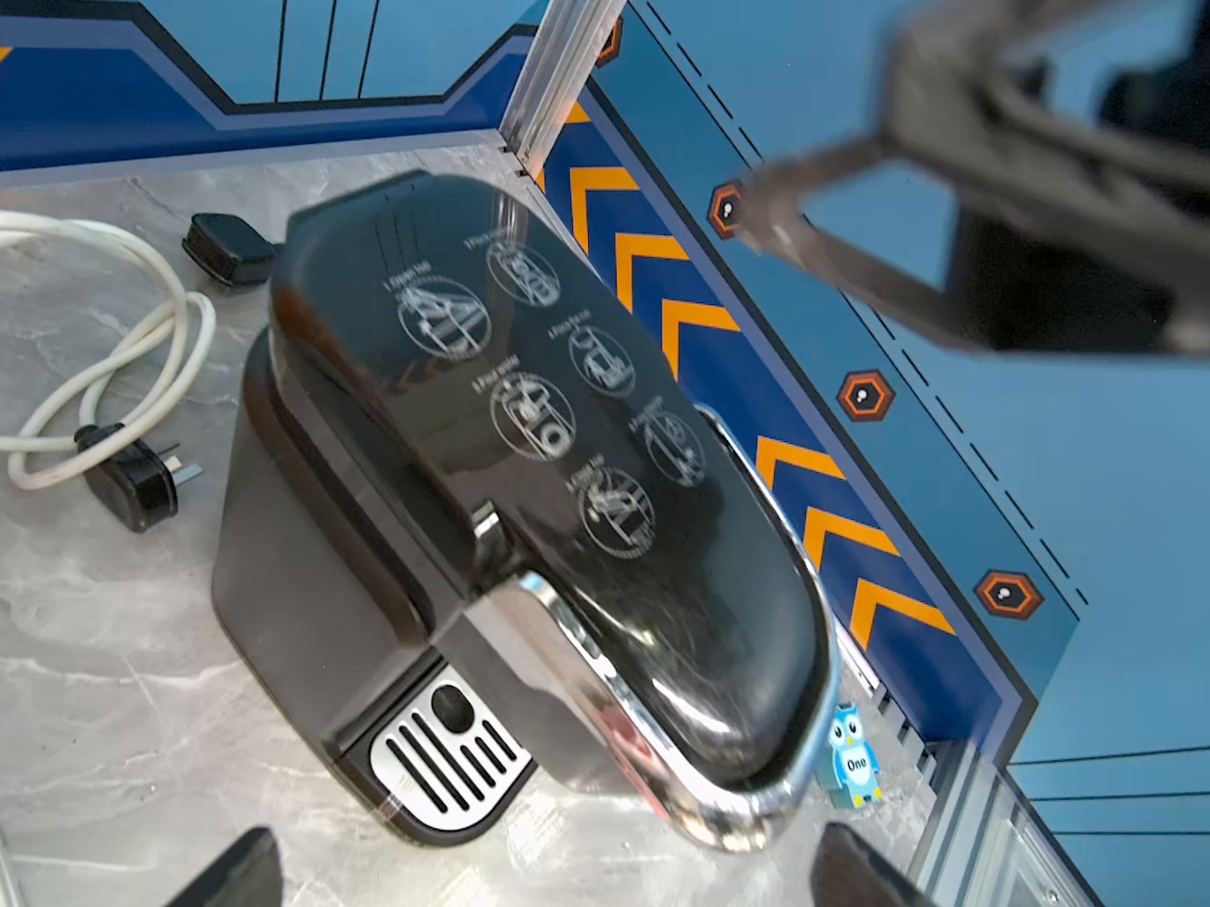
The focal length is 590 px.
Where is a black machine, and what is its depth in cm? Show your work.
Pixel: (514, 572)
Edges: (272, 281), (725, 849)
Apparent size = sqrt((725 - 272)^2 + (849 - 281)^2) = 727 px
Real size: about 17.2 cm
Depth = focal length * real size / apparent size = 590 * 17.2 / 727 = 14.0 cm
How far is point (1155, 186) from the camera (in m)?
0.079
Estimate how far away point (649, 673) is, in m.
0.144
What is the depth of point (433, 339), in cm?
15.2
